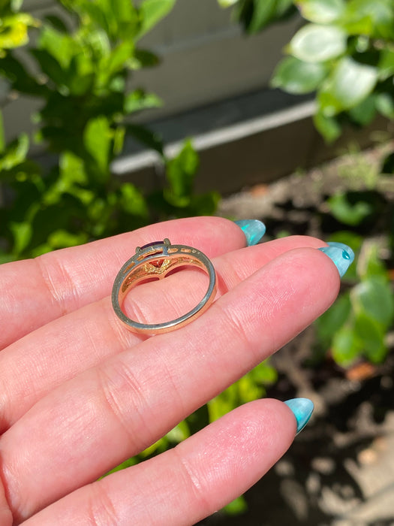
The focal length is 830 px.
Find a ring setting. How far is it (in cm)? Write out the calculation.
Position in the image: (159, 269)
Endpoints: (112, 305), (207, 258)
Size in the image = √((207 - 112)² + (305 - 258)²) = 106 px
Real size ≈ 1.9 cm
Distance = focal length × real size / size in the image = 830 × 1.9 / 106 = 14.9 cm
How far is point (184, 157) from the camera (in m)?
0.17
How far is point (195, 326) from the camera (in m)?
0.14
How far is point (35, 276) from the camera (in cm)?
15.2
